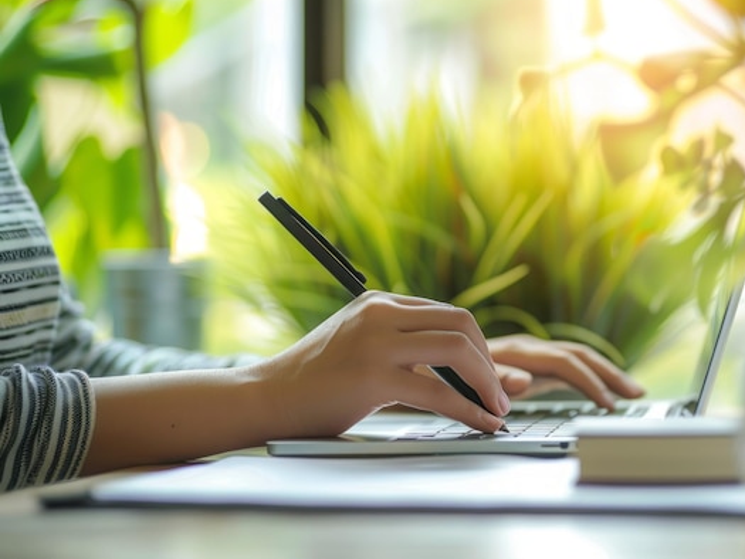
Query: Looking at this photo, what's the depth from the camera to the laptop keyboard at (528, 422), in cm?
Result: 113 centimetres, roughly.
